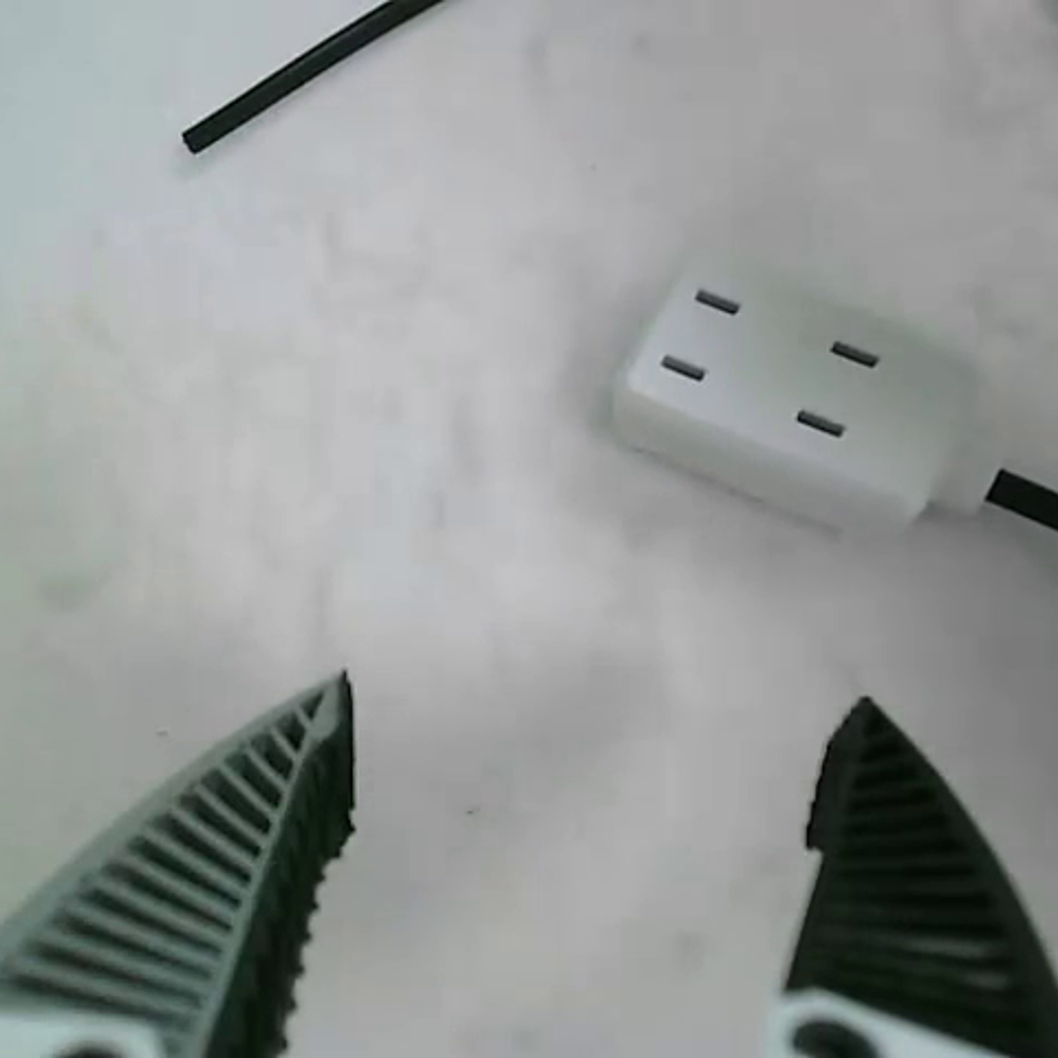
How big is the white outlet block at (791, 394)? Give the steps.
Actual span ≈ 5.9 cm
Edges: (641, 334), (995, 477)
Apparent span = √((995 − 641)² + (477 − 334)²) = 382 px
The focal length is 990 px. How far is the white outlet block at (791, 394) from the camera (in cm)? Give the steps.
Depth = focal length × actual span / apparent span = 990 × 5.9 / 382 = 15.3 cm
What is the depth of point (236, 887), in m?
0.092
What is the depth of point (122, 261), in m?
0.207
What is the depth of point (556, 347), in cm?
17.9
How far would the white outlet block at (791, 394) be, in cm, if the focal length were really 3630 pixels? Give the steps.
Depth = focal length × actual span / apparent span = 3630 × 5.9 / 382 = 56.1 cm
